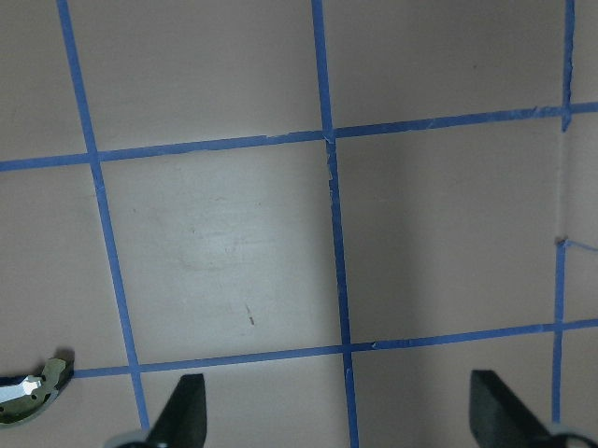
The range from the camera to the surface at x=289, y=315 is 48.3 cm.
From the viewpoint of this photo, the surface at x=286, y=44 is 42.2 cm away.
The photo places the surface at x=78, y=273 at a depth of 46.7 cm.
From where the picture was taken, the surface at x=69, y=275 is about 46.8 cm away.
